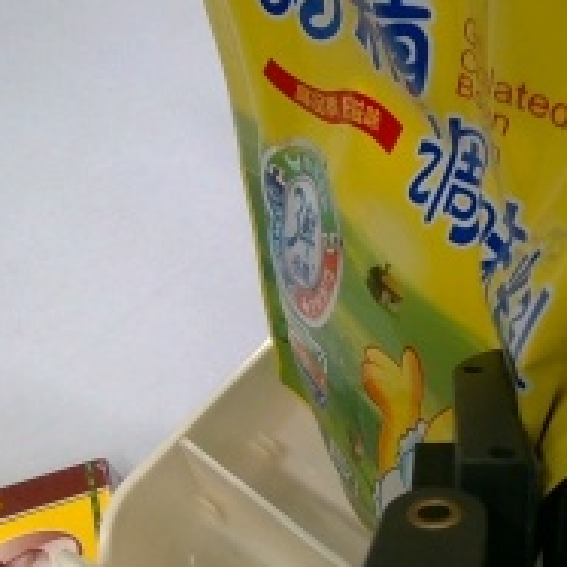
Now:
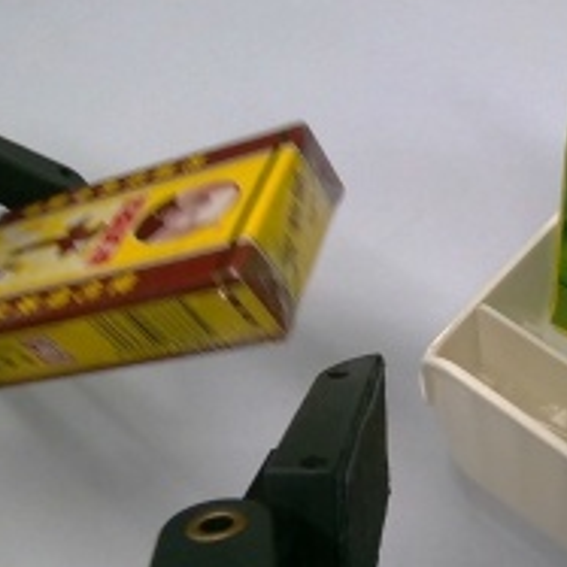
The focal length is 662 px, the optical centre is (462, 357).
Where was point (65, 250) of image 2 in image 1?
moved
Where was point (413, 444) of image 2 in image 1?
hidden
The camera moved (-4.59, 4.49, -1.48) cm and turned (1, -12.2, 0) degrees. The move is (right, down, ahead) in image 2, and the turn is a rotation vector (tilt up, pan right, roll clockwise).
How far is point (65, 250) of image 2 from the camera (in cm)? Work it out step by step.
Same point in image 1: it moved, so can't triangulate
Depth ≈ 18.0 cm
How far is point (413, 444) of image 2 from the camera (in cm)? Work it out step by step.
Same point in image 1: hidden, so can't triangulate
Depth ≈ 25.5 cm
